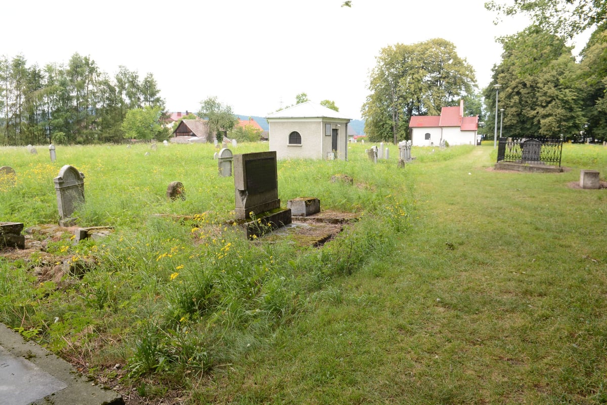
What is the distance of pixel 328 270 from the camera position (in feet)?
17.1

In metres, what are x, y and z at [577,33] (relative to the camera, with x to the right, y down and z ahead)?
(9.61, -5.91, 13.27)

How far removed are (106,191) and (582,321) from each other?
1194 centimetres

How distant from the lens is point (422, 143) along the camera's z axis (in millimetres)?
53344

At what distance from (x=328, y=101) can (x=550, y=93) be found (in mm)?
39527

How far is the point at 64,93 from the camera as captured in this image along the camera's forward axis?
164 feet

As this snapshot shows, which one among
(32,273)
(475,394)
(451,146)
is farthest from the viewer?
(451,146)

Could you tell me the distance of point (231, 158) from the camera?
52.7 ft

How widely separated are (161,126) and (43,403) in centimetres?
5979

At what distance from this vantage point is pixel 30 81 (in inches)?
1861

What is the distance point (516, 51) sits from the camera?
15.0 metres

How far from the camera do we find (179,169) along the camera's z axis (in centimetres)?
1752

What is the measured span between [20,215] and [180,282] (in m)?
7.26

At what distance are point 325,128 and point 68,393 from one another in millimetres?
20163

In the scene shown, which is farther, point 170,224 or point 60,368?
point 170,224

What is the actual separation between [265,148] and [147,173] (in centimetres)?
1541

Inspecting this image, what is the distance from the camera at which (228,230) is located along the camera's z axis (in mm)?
6297

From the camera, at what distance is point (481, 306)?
13.7ft

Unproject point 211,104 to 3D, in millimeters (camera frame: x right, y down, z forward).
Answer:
(-15408, -16512, 63562)

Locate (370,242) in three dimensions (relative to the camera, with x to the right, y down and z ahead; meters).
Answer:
(1.10, 0.66, 6.24)

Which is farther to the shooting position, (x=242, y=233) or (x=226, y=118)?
(x=226, y=118)

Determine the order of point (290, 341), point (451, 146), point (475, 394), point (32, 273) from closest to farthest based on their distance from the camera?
point (475, 394)
point (290, 341)
point (32, 273)
point (451, 146)

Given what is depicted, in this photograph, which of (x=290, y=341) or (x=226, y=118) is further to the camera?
(x=226, y=118)
